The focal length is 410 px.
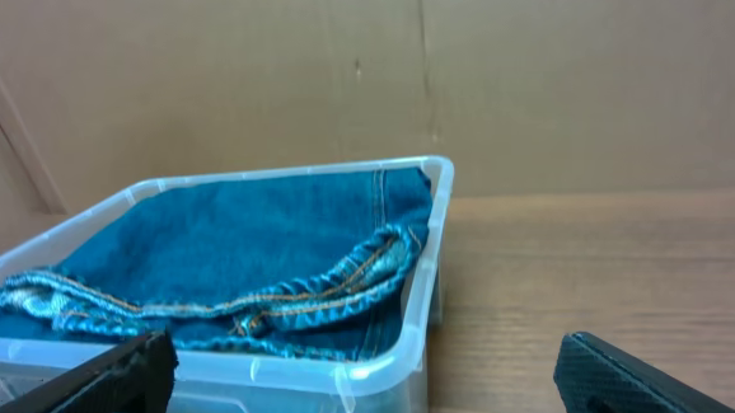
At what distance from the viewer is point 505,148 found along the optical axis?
0.59m

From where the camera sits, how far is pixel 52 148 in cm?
83.9

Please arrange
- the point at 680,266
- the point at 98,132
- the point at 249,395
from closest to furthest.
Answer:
the point at 249,395
the point at 680,266
the point at 98,132

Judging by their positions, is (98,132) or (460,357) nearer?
(460,357)

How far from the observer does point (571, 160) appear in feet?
1.89

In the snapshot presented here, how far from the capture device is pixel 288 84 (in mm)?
640

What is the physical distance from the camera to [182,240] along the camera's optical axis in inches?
14.60

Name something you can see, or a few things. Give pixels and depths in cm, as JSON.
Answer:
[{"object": "jeans", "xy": [243, 261], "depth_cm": 32.6}, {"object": "brown cardboard wall", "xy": [345, 64], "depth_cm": 60.4}]

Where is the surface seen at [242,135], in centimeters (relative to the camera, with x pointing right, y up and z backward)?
(-21.3, 12.1, -70.0)

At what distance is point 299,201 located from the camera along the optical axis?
41.3 centimetres

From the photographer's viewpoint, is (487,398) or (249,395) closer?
(249,395)

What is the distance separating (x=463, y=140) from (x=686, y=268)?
310mm

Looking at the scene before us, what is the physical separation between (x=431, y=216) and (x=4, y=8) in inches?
34.82

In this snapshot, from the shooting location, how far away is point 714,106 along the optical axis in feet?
1.64

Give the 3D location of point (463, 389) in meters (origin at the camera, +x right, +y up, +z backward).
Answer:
(0.074, -0.141, -0.319)

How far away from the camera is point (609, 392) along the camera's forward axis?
0.250 ft

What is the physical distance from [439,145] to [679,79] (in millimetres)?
306

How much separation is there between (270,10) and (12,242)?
0.68 metres
